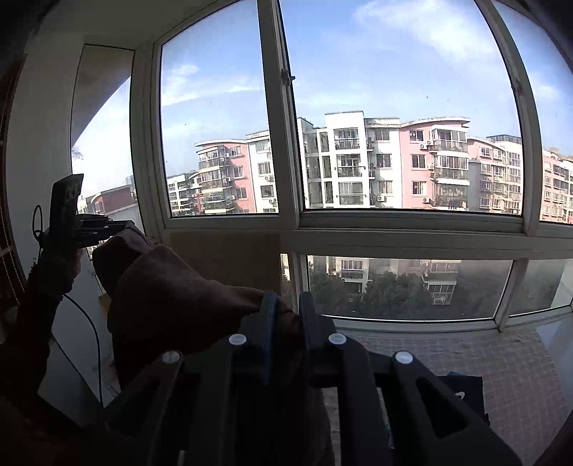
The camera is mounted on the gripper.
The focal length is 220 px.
Is the surface at <290, 76> nearer the camera than the surface at <187, 250>, or is it the reverse? the surface at <290, 76>
How far is the surface at <367, 217> from me, looking through this camera, in cm? Round it. 64cm
Can you tell how far the surface at <301, 216> is from the camera, in cm? Round it. 70cm
How much distance separates the camera from the surface at <280, 238>, in cm? Round it. 73cm
what's the real distance the surface at <328, 306> to the surface at <187, 250>
Measure in cm. Round it. 63cm
Depth of the surface at <328, 306> from the viewer, in cm? Round it. 87cm
Would you say the surface at <221, 106> lies more than 97cm from where the camera is? no
